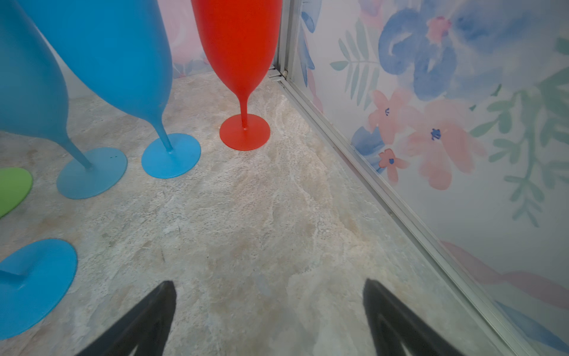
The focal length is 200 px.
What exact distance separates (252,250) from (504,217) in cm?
25.1

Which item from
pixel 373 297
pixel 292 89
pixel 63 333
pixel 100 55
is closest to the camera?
pixel 373 297

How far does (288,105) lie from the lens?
0.341 metres

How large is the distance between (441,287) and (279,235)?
0.525 ft

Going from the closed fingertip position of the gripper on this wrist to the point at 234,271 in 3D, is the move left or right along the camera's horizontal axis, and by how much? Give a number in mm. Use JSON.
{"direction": "left", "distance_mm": 32}

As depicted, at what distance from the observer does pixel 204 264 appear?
19.2cm

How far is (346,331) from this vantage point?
16.7cm

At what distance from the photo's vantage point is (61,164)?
0.251 m

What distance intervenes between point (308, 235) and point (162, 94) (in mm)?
193

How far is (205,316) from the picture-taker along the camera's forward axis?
16.9 centimetres

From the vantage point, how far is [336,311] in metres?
0.175

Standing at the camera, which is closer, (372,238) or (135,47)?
(135,47)

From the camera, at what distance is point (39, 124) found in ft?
0.551

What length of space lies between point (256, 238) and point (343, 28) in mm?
312

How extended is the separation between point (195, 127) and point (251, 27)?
0.559 ft

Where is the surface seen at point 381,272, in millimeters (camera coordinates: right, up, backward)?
(110, -87, -194)

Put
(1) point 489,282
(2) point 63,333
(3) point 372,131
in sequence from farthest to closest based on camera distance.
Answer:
1. (3) point 372,131
2. (1) point 489,282
3. (2) point 63,333

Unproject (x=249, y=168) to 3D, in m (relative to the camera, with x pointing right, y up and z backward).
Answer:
(-0.026, 0.012, -0.261)

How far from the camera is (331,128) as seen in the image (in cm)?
38.4

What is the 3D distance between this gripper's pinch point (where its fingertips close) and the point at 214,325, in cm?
10.6

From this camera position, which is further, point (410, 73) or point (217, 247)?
point (410, 73)

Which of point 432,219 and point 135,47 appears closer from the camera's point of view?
point 135,47

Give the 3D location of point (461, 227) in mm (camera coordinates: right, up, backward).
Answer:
(228, -55, -235)

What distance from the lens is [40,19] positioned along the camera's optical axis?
4.72 inches

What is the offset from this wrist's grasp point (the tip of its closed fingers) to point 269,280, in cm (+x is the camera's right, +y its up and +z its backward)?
(0.1, -4.0, -9.2)

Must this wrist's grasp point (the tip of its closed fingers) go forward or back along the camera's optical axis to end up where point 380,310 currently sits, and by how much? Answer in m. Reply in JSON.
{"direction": "back", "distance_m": 0.022}

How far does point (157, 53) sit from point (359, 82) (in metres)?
0.274
